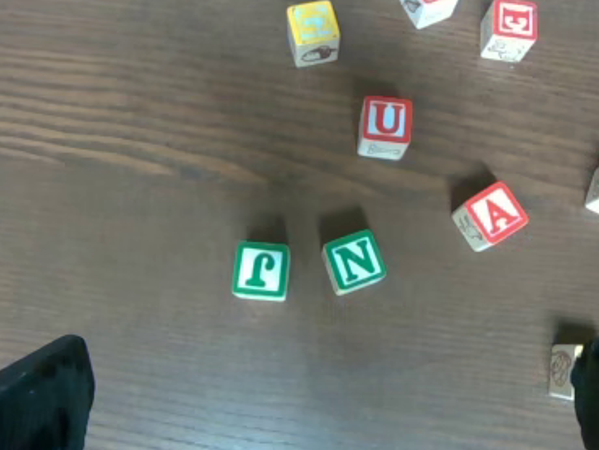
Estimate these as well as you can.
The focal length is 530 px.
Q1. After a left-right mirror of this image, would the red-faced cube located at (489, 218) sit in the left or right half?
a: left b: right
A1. a

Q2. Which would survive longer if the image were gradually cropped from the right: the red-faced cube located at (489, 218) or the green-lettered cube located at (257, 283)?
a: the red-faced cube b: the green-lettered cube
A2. b

